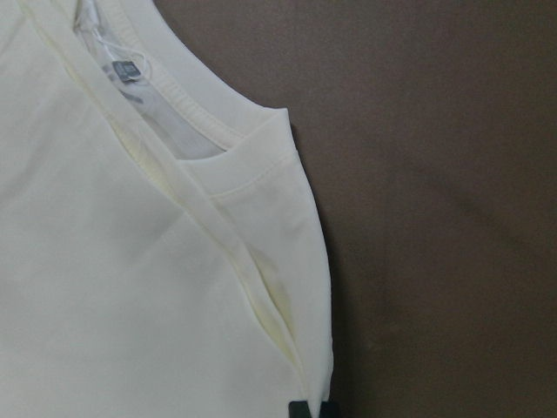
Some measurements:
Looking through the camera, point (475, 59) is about 18.1 centimeters away.
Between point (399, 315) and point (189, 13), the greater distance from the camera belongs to point (189, 13).
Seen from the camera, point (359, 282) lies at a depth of 18.1 centimeters.
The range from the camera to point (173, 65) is 21.6 centimeters.
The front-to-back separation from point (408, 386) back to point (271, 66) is 3.2 centimeters.
